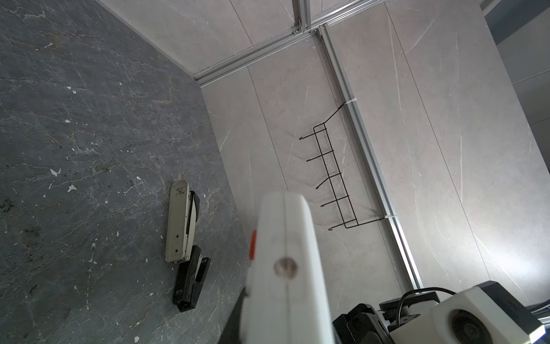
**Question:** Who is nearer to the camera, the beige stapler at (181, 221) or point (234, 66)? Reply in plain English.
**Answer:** The beige stapler at (181, 221) is in front.

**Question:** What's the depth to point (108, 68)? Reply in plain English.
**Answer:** Its depth is about 415 mm.

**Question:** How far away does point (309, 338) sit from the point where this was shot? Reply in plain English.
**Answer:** Close to 52 mm.

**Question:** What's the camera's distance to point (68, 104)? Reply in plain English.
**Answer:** 320 mm.

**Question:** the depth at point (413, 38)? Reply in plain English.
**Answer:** The camera is 725 mm from point (413, 38).

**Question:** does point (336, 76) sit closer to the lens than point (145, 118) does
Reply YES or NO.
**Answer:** NO.

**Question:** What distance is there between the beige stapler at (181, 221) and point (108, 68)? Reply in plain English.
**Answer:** My estimate is 293 mm.

